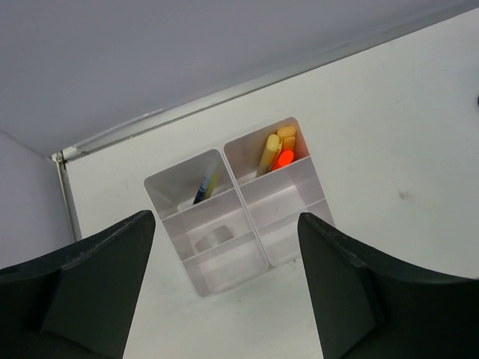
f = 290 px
- Is the orange-tipped marker on the left or right of the gripper as seen in the photo?
- Right.
- From the tips of the fingers, how far forward along the approach axis is the white translucent plastic organizer tray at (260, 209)? Report lengths in centimeters.
- About 17.1 centimetres.
- Determine the axial distance between the fingertips and the orange-tipped marker. Report lengths in centimeters.
- About 16.9 centimetres.
- Measure the sideways offset of the white translucent plastic organizer tray from the jaws. Report lengths in centimeters.
- Right 4.0 centimetres.
